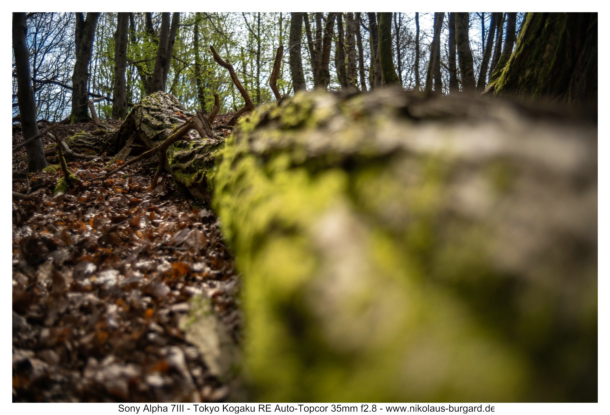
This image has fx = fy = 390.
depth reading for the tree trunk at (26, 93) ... 3.10 m.
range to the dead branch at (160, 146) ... 3.15 m.
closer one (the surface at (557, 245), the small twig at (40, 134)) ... The surface at (557, 245).
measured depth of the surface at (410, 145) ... 1.31 m.
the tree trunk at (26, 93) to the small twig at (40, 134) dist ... 0.60 m.
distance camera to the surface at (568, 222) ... 1.13 m.
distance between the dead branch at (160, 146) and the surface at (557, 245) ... 2.84 m.
